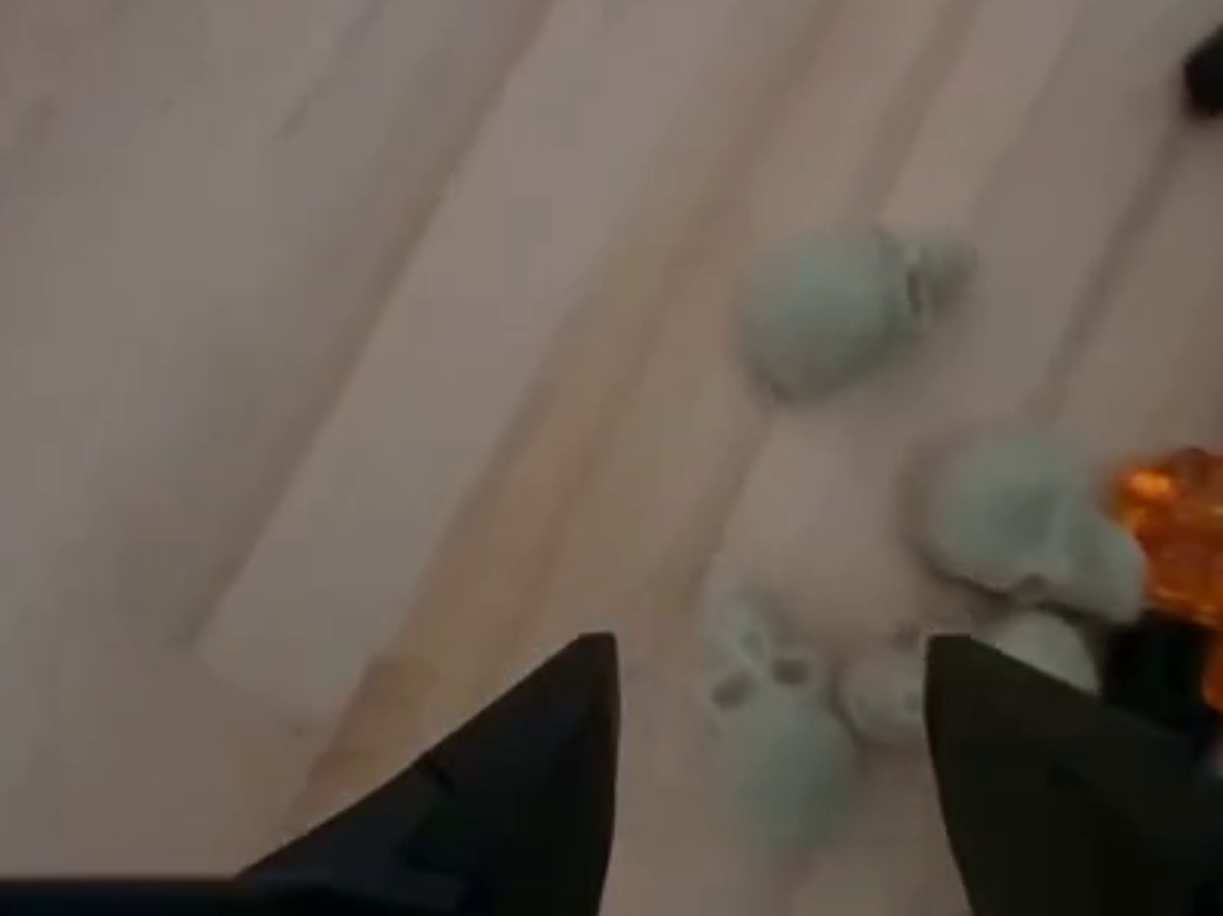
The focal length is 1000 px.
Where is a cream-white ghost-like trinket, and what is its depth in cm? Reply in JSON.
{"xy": [846, 290], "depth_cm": 13.3}
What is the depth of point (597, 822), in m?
0.089
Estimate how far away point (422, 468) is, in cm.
14.1
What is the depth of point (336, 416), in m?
0.141
